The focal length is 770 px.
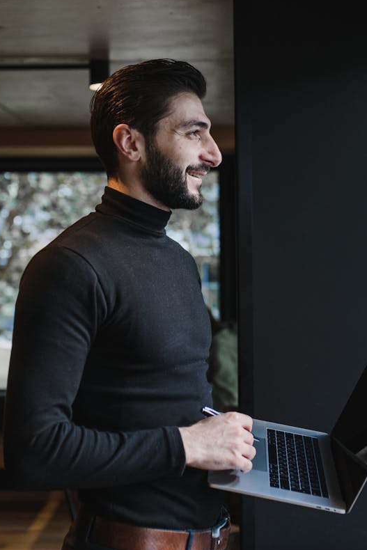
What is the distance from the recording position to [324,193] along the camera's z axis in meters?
2.19

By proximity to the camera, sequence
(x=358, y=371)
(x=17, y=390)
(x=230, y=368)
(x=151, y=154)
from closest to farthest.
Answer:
(x=17, y=390) → (x=151, y=154) → (x=358, y=371) → (x=230, y=368)

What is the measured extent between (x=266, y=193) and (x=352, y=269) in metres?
0.33

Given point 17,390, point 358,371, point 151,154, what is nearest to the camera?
point 17,390

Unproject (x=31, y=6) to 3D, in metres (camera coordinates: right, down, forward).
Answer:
(-0.54, -0.96, 2.74)

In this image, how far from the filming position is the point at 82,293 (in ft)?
4.14

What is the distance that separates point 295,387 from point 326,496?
783 millimetres

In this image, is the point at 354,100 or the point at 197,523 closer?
the point at 197,523

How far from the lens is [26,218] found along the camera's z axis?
228 inches

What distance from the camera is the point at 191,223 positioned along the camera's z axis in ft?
19.0

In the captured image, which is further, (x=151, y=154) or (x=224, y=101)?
(x=224, y=101)

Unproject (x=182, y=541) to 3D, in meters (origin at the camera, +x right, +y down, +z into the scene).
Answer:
(0.00, 0.48, 1.38)

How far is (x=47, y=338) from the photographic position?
1217 millimetres

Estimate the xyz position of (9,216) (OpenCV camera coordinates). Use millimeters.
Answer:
(-1304, -441, 5794)

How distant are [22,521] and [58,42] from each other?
3.28 metres

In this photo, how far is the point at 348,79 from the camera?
2.19 metres

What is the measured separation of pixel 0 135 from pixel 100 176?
35.9 inches

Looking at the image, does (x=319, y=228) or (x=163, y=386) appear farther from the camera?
(x=319, y=228)

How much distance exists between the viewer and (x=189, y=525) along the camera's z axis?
140cm

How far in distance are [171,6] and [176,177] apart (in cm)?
150

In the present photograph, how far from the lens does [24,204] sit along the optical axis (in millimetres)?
5806

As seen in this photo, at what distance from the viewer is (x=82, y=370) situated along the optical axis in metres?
1.26

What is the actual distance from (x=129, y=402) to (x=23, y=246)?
4614 millimetres
